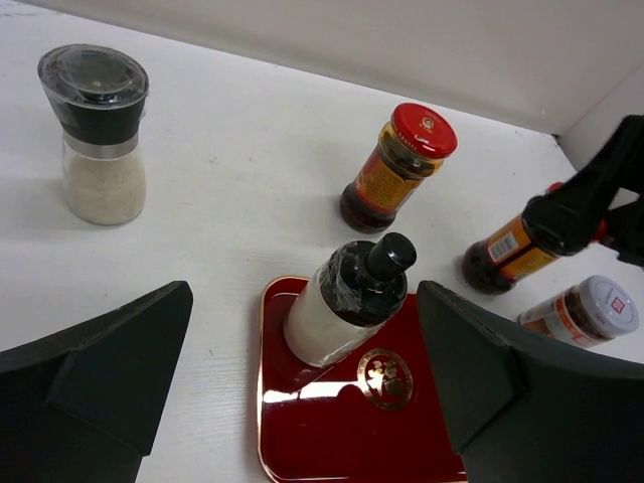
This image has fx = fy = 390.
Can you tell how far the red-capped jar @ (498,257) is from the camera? Roughly 16.8 in
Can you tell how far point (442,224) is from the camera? Roughly 19.6 in
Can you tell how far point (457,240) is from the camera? Roughly 19.4 in
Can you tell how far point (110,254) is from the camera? Roughly 12.8 in
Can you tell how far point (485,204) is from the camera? Roughly 22.0 in
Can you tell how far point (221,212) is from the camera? Roughly 15.2 in
